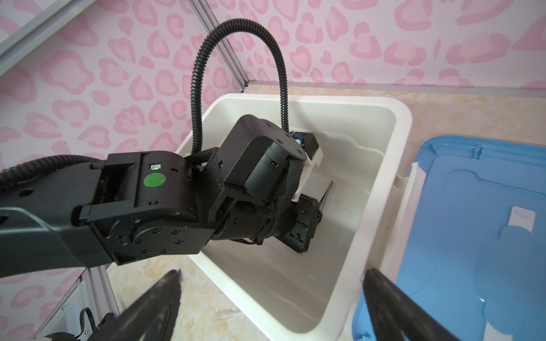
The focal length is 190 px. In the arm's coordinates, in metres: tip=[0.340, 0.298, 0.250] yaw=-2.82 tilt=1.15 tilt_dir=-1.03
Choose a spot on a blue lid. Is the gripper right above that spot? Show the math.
Blue lid: at (473, 274)
Spot straight below the gripper: (342, 306)
Offset right in the image: about 0.157 m
Offset up in the image: about 0.027 m
Image right, in the arm's axes = (cos(yaw), sin(yaw)) = (cos(-2.82), sin(-2.82)) = (-0.949, -0.316)
Image up, in the arm's axes = (-sin(yaw), cos(yaw)) = (0.316, -0.949)
Move = offset right * image right + offset up * image up = 0.157 * (-0.949, -0.316) + 0.027 * (0.316, -0.949) = (-0.140, -0.075) m
New position = tip + move = (0.340, 0.298) + (-0.140, -0.075) = (0.200, 0.223) m
Length of the move = sqrt((-0.140)^2 + (-0.075)^2) = 0.159 m
Lined up (within 0.02 m)? 0.159 >= 0.02, so no
